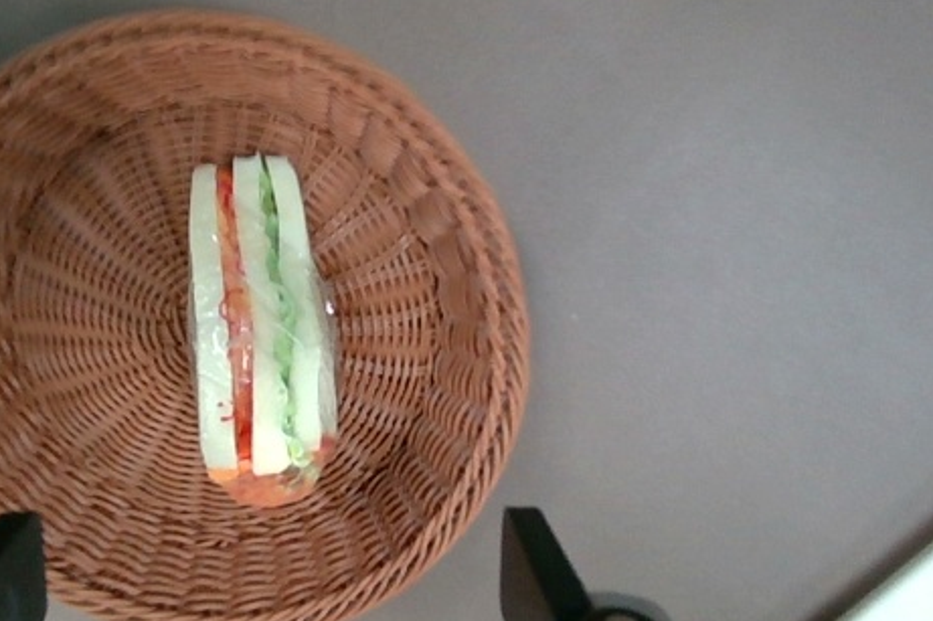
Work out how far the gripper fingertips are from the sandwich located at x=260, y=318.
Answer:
The sandwich located at x=260, y=318 is located 14.8 cm from the end effector's fingertips.
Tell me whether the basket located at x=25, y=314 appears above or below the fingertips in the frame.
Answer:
The basket located at x=25, y=314 appears above the fingertips in the frame.
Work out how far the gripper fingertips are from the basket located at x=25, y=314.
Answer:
The basket located at x=25, y=314 is located 28.6 cm from the end effector's fingertips.
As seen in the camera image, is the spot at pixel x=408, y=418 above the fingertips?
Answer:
Yes.
